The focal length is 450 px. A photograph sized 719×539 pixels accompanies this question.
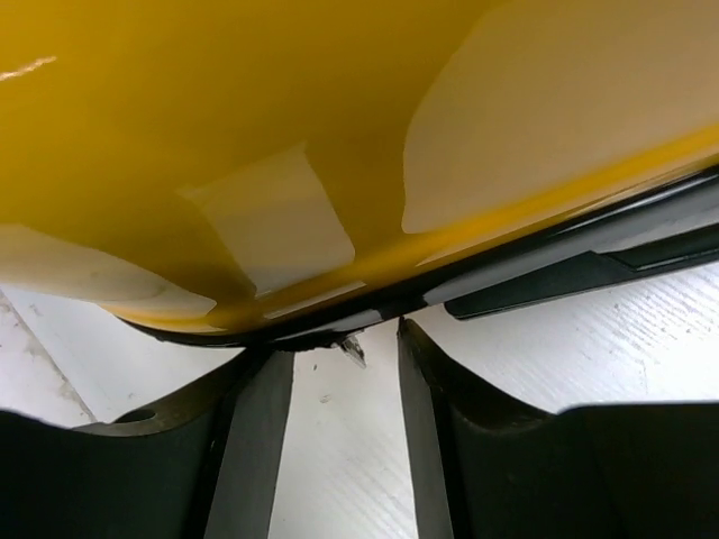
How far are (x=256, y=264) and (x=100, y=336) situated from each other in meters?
0.26

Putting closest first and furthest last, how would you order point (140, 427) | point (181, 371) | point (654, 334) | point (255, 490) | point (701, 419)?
point (701, 419) → point (140, 427) → point (255, 490) → point (654, 334) → point (181, 371)

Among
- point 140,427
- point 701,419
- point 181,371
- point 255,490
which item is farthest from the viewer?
point 181,371

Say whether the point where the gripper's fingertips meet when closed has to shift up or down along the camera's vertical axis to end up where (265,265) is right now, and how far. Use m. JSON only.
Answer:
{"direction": "up", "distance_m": 0.021}

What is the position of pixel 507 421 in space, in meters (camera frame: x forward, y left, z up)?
(0.068, -0.022, -0.023)

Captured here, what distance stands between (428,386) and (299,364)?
0.17 meters

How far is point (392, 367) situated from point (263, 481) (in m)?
0.14

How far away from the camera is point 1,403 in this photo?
0.962 feet

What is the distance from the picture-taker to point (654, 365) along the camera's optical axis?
20.3 cm

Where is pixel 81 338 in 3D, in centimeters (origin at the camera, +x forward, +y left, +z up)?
(28.8, 18.4, -4.3)

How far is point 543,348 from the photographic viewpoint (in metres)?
0.22

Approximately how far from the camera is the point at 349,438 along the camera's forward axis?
23.2 cm

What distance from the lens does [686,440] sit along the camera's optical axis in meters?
0.03

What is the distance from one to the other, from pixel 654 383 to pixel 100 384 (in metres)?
0.31

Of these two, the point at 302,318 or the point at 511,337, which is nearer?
the point at 302,318

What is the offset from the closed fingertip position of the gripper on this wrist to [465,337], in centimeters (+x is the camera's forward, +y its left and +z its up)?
(7.7, -5.8, -1.4)

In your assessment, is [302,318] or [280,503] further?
[280,503]

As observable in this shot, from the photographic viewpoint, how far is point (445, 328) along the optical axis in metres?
0.23

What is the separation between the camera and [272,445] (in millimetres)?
109

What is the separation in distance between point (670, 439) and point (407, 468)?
20.9 cm

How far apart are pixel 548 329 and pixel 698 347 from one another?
2.51 inches

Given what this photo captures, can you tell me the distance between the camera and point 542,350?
0.22 metres

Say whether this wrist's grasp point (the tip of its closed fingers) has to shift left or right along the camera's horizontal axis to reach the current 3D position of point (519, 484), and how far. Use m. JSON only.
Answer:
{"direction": "right", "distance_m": 0.020}

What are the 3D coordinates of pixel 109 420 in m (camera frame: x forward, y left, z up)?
(0.272, 0.156, -0.091)

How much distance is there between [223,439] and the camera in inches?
2.80

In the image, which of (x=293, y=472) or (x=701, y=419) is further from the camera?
(x=293, y=472)

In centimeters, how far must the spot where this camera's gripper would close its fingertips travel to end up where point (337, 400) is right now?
10.1
